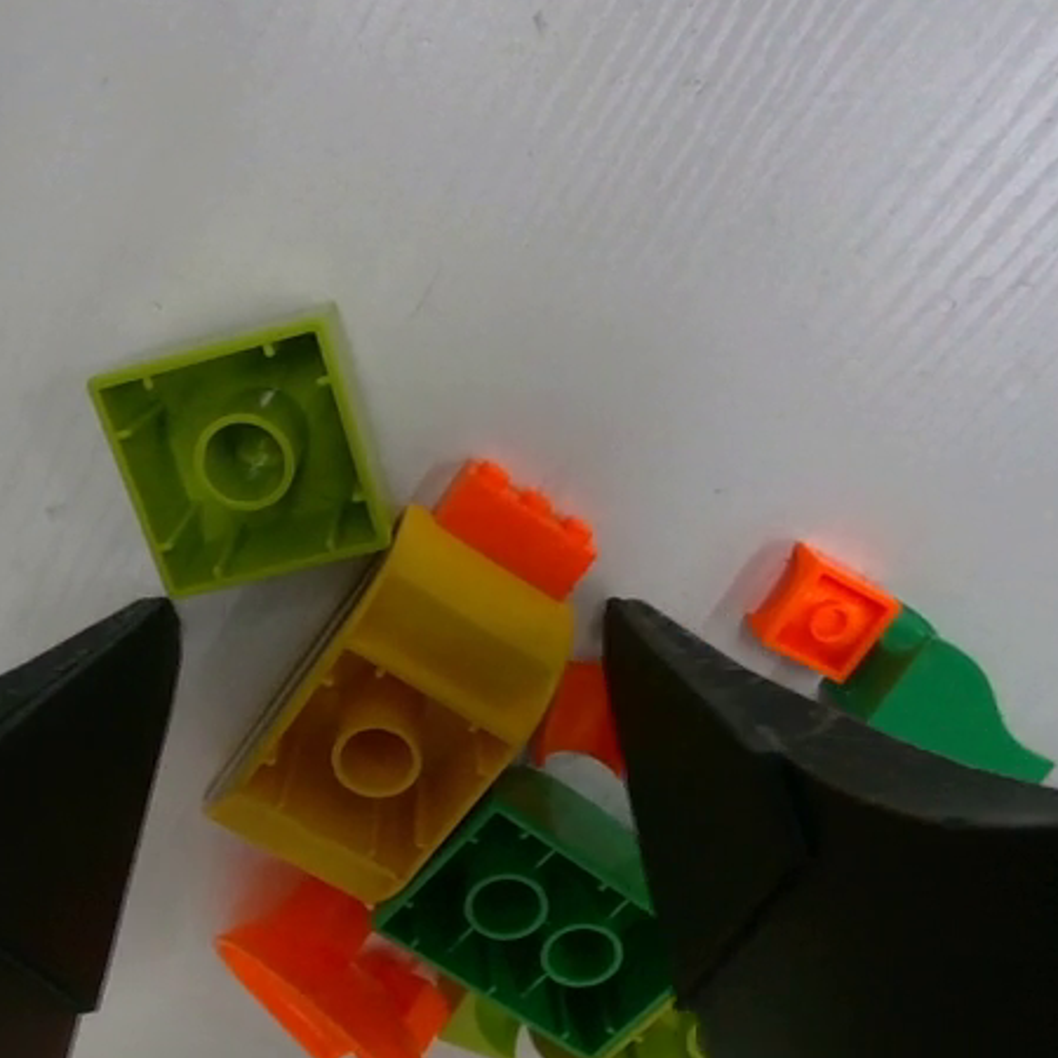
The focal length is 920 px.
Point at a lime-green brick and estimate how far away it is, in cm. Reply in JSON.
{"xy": [238, 445], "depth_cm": 12.7}
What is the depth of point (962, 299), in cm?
13.4
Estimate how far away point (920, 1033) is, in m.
0.062
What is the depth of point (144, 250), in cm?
13.1
